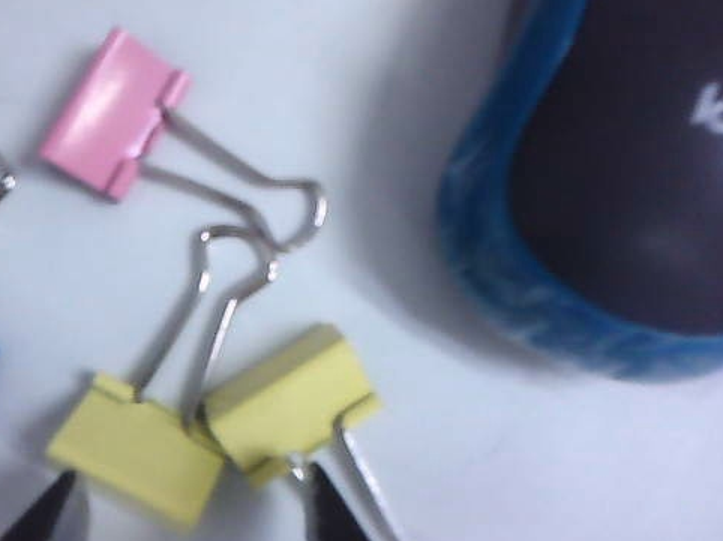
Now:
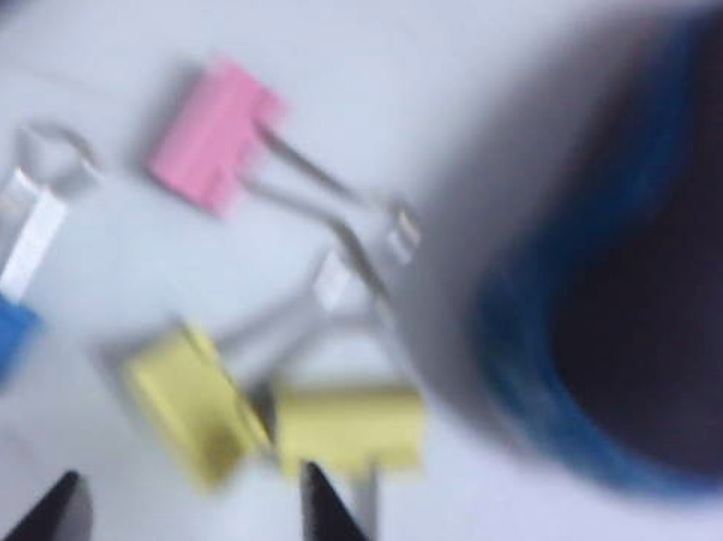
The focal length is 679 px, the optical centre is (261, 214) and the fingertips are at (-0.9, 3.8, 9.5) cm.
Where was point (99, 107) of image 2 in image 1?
out of view
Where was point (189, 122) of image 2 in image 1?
[85, 107]
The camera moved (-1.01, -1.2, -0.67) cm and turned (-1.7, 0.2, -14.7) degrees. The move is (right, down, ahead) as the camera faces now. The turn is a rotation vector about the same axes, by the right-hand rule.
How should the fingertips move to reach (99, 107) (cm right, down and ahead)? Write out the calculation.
Match in image 1: out of view, so can't triangulate
Estimated depth ≈ 13.0 cm
Right of the camera = (x − centre x) × depth ÷ focal length = (99 − 261) × 13.0 ÷ 679 = -3.1 cm
Down from the camera = (y − centre y) × depth ÷ focal length = (107 − 214) × 13.0 ÷ 679 = -2.0 cm
From the fingertips = (right, down, depth) − fingertips = (-3.1, -2.0, 13.0) − (-0.9, 3.8, 9.5) = (-2.2, -5.8, 3.5) cm
Between the fingers? no
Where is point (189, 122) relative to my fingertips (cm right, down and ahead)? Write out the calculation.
Match in image 1: (85, 107)
Lens distortion: small
Without the rotation = (85, 107) rotated by (1.7, -0.2, 14.7) degrees = (117, 45)
Parallax in y = 45 − 122 = -77 px
Pixels from centre = 45 − 214 = -169 px
Depth = (focal length × move down − pixels from centre × move ahead) ÷ parallax = (679 × (-1.2) − (-169) × (-0.67)) ÷ (-77) = (-814.8 − 113.23) ÷ (-77) = -928.03 ÷ (-77) = 12.1 cm
Right of the camera = (x − centre x) × depth ÷ focal length = (189 − 261) × 12.1 ÷ 679 = -1.3 cm
Down from the camera = (y − centre y) × depth ÷ focal length = (122 − 214) × 12.1 ÷ 679 = -1.6 cm
From the fingertips = (right, down, depth) − fingertips = (-1.3, -1.6, 12.1) − (-0.9, 3.8, 9.5) = (-0.4, -5.4, 2.6) cm
Between the fingers? no
